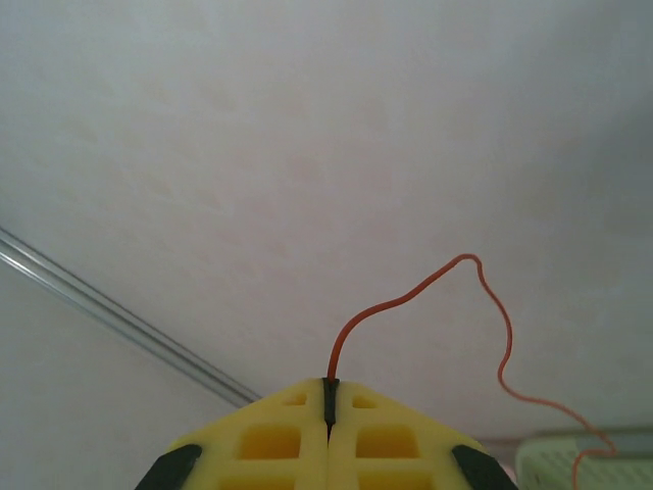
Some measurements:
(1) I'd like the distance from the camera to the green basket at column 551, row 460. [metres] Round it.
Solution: The depth is 0.43 metres.
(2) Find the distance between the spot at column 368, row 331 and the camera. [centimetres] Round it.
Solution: Estimated at 41 centimetres.
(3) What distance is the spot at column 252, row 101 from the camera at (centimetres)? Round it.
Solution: Looks like 24 centimetres.
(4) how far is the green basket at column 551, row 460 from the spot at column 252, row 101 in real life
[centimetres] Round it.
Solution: About 47 centimetres.
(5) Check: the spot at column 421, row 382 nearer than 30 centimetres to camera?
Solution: Nope
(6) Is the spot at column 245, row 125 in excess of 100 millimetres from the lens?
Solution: Yep
